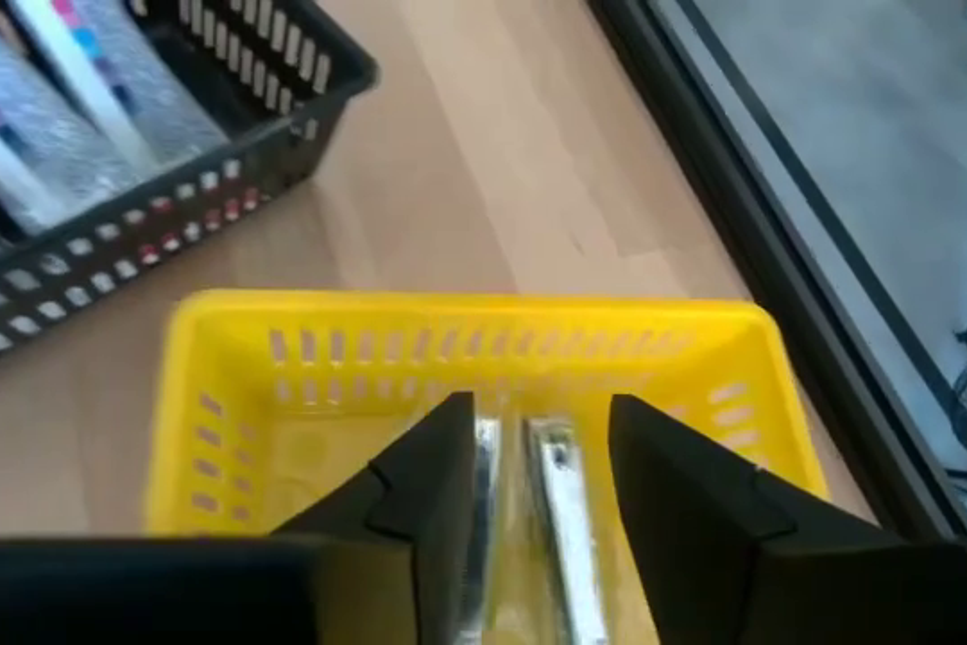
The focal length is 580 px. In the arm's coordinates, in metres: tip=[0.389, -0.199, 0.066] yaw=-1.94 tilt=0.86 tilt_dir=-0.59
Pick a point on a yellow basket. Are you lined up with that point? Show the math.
Yellow basket: pixel (230, 384)
Where the gripper would land, going straight down: (464, 493)
Error right in the image ~ -0.065 m
Error up in the image ~ 0.015 m
Image right, in the arm's axes = (cos(yaw), sin(yaw)) = (cos(-1.94), sin(-1.94)) = (-0.361, -0.933)
Image up, in the arm's axes = (-sin(yaw), cos(yaw)) = (0.933, -0.361)
Move = error right * image right + error up * image up = -0.065 * (-0.361, -0.933) + 0.015 * (0.933, -0.361) = (0.037, 0.055) m
New position = tip + move = (0.389, -0.199) + (0.037, 0.055) = (0.426, -0.144) m
Distance to move = sqrt(0.037**2 + 0.055**2) = 0.066 m
Lined up (within 0.02 m)? 0.066 >= 0.02, so no
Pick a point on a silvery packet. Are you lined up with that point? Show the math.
Silvery packet: pixel (559, 522)
Where the gripper would land, going straight down: (464, 493)
Error right in the image ~ 0.026 m
Error up in the image ~ -0.009 m
Image right, in the arm's axes = (cos(yaw), sin(yaw)) = (cos(-1.94), sin(-1.94)) = (-0.361, -0.933)
Image up, in the arm's axes = (-sin(yaw), cos(yaw)) = (0.933, -0.361)
Move = error right * image right + error up * image up = 0.026 * (-0.361, -0.933) + (-0.009) * (0.933, -0.361) = (-0.018, -0.021) m
New position = tip + move = (0.389, -0.199) + (-0.018, -0.021) = (0.371, -0.220) m
Distance to move = sqrt((-0.018)**2 + (-0.021)**2) = 0.028 m
Lined up (within 0.02 m)? 0.028 >= 0.02, so no
